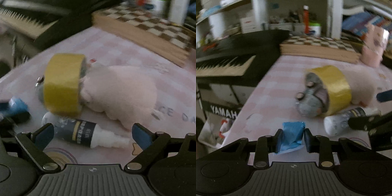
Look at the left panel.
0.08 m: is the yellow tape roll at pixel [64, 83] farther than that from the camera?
Yes.
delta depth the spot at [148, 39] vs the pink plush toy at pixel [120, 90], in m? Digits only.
0.135
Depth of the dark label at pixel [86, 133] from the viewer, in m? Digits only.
0.166
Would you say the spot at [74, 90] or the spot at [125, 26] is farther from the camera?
spot at [125, 26]
